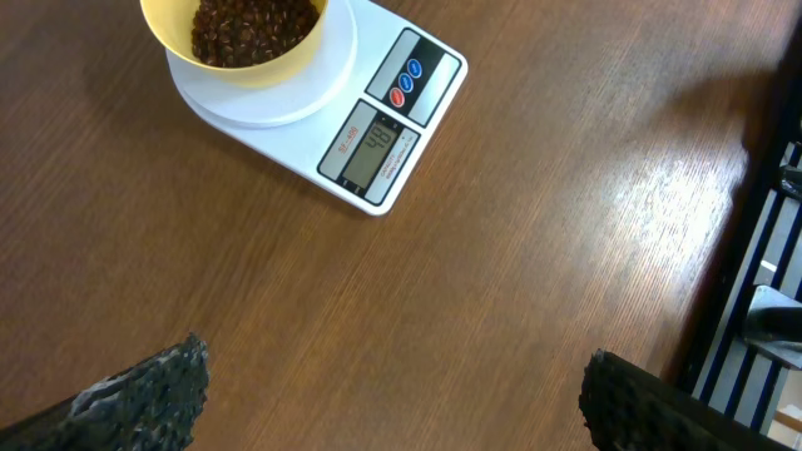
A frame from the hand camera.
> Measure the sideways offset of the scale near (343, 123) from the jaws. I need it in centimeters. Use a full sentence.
Measured sideways from the fingers, the position of the scale near (343, 123) is 4.4 cm to the left.
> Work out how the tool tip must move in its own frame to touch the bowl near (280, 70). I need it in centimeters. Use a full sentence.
Move 8.0 cm to the left, 4.7 cm up and 21.6 cm forward.
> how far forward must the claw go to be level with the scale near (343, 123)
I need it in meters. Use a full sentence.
The along-axis distance from the fingertips to the scale near (343, 123) works out to 0.243 m.
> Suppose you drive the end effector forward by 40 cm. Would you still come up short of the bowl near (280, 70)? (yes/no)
No.
